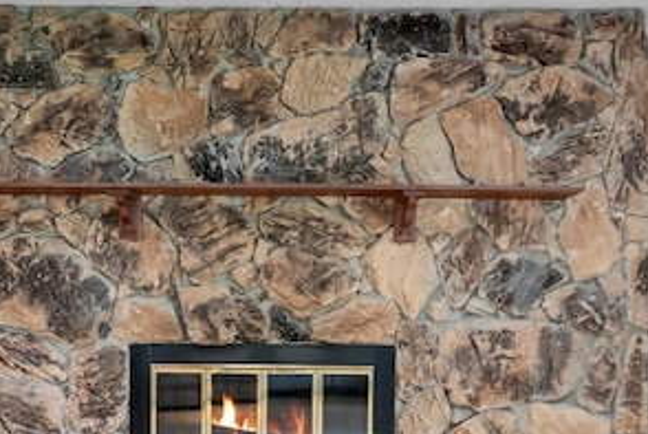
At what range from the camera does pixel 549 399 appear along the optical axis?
3.30 m

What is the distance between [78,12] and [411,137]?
1.41 m

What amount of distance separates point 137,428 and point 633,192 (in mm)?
2174

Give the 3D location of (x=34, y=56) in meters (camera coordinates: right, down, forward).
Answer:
(-1.15, -0.63, 3.36)

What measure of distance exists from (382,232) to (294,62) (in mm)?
755

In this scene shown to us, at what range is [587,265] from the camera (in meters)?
3.37

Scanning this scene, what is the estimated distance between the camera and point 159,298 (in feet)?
10.7

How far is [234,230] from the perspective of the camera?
10.9 ft

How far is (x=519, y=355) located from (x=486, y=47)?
1.22 m

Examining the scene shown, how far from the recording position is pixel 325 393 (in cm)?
332

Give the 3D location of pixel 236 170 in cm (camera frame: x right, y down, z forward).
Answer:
(-35, -18, 334)

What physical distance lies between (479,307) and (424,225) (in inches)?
15.2

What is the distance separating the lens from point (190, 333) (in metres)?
3.26

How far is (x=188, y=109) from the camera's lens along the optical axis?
3362mm

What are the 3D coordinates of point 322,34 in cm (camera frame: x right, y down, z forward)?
(-1, -71, 342)

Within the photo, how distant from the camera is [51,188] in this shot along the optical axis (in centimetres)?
310

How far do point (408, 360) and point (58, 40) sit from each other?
6.14 ft

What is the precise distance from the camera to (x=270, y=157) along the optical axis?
11.0ft
